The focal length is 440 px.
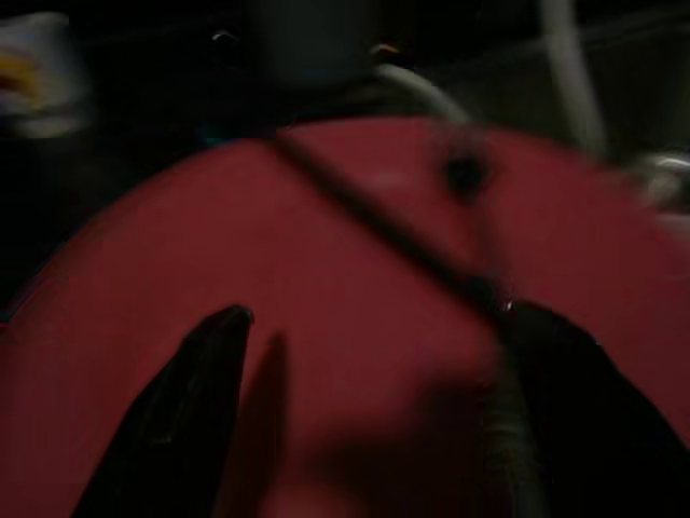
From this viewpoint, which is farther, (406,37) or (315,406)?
(406,37)

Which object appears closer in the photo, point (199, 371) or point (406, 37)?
point (199, 371)

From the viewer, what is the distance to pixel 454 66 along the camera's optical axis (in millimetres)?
447

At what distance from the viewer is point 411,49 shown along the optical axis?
450mm

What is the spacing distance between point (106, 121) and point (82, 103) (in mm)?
25

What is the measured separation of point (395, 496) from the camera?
0.104 metres

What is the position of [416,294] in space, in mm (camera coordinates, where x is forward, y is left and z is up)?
(145, -23, -12)

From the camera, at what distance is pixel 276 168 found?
0.571 ft

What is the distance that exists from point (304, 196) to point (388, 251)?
0.137ft

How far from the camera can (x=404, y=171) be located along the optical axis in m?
0.181

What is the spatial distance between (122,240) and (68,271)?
21mm

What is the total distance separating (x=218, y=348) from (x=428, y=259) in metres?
0.086

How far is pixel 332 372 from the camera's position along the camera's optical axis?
129 mm

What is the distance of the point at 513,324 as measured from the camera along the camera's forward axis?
0.330ft

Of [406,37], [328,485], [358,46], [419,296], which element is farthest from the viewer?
[406,37]

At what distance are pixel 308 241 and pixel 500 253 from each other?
0.069 meters

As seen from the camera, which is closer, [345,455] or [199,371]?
[199,371]

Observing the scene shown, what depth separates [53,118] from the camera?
36.2 cm

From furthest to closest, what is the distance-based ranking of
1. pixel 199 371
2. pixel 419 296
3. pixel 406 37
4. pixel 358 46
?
pixel 406 37
pixel 358 46
pixel 419 296
pixel 199 371

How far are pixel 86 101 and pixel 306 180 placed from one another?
30.2 centimetres

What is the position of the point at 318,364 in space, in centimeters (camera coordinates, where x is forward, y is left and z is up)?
(13.1, 0.9, -3.2)

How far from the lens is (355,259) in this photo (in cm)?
15.8

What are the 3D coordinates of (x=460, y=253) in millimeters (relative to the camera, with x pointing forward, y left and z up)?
(156, -40, 1)
